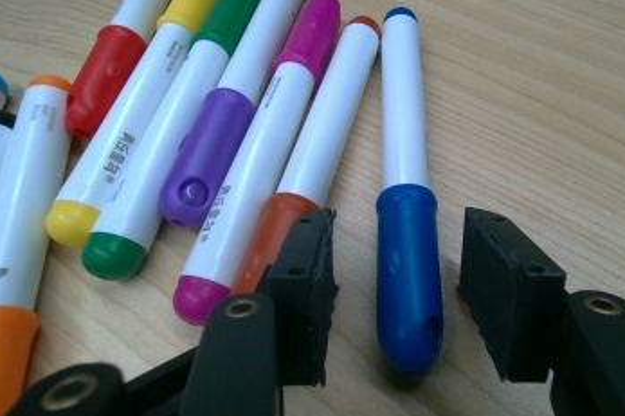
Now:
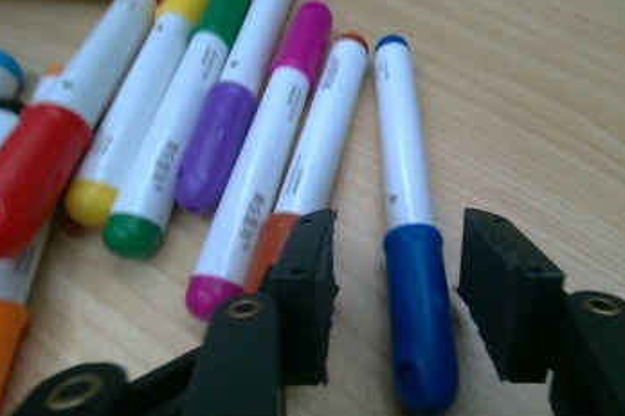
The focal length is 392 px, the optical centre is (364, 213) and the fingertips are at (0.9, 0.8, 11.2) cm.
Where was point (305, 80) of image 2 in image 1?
[309, 76]
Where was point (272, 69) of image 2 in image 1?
[275, 68]
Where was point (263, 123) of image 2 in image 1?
[260, 130]
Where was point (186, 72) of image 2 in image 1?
[181, 85]
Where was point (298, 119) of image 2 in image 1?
[298, 123]
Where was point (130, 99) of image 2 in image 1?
[119, 117]
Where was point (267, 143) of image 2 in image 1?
[263, 145]
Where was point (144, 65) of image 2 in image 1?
[138, 80]
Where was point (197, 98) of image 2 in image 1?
[190, 110]
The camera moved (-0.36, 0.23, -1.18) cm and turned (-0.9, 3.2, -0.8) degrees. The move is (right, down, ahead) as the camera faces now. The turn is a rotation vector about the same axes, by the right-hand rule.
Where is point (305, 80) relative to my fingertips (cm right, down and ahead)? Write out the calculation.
Same point in image 1: (309, 76)
Lens distortion: small
Without the rotation = (309, 76) rotated by (0.9, -3.2, 0.8) degrees = (288, 67)
Disparity in x = 288 - 305 = -17 px
Pixels from centre = 288 - 364 = -76 px
Depth = (focal length * move right - pixels from centre * move ahead) / disparity = (392 * (-0.36) - (-76) * (-1.18)) / (-17) = (-141.12 - 89.68) / (-17) = -230.8 / (-17) = 13.6 cm
Right of the camera = (x - centre x) * depth / focal length = (305 - 364) * 13.6 / 392 = -2.0 cm
Down from the camera = (y - centre y) * depth / focal length = (80 - 213) * 13.6 / 392 = -4.6 cm
Offset = (right, down, depth) - fingertips = (-2.0, -4.6, 13.6) - (0.9, 0.8, 11.2) = (-2.9, -5.4, 2.4) cm
Between the fingers? no
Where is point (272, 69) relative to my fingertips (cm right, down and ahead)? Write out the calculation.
Same point in image 1: (275, 68)
Lens distortion: small
Without the rotation = (275, 68) rotated by (0.9, -3.2, 0.8) degrees = (253, 57)
Disparity in x = 253 - 272 = -19 px
Pixels from centre = 253 - 364 = -111 px
Depth = (focal length * move right - pixels from centre * move ahead) / disparity = (392 * (-0.36) - (-111) * (-1.18)) / (-19) = (-141.12 - 130.98) / (-19) = -272.1 / (-19) = 14.3 cm
Right of the camera = (x - centre x) * depth / focal length = (272 - 364) * 14.3 / 392 = -3.4 cm
Down from the camera = (y - centre y) * depth / focal length = (69 - 213) * 14.3 / 392 = -5.3 cm
Offset = (right, down, depth) - fingertips = (-3.4, -5.3, 14.3) - (0.9, 0.8, 11.2) = (-4.3, -6.1, 3.1) cm
Between the fingers? no
